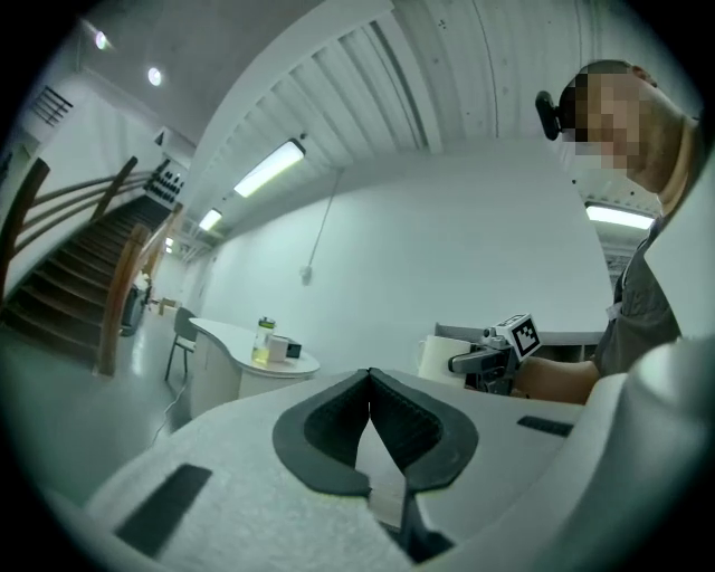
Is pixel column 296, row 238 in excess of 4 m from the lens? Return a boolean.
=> false
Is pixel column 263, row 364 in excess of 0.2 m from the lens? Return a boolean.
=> true
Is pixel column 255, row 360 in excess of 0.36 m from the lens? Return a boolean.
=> true
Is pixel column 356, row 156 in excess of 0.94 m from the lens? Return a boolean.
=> true
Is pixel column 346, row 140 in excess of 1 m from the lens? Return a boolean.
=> true
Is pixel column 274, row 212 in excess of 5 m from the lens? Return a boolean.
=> false
